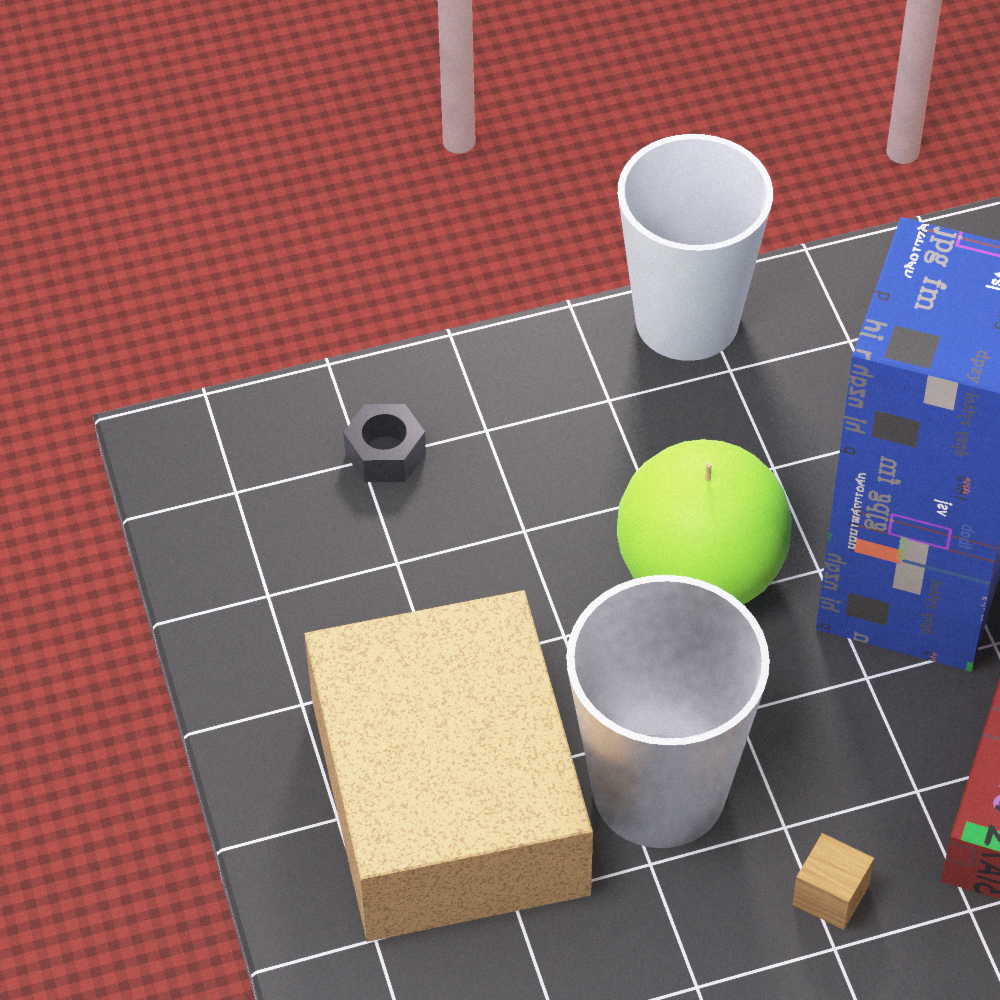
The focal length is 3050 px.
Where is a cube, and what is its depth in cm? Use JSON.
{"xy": [832, 881], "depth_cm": 123.8}
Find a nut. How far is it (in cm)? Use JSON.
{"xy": [384, 426], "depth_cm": 139.7}
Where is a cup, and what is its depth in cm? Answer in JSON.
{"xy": [692, 210], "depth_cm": 141.9}
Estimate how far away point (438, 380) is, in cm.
142.3
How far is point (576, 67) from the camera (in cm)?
267.1
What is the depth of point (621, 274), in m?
2.53
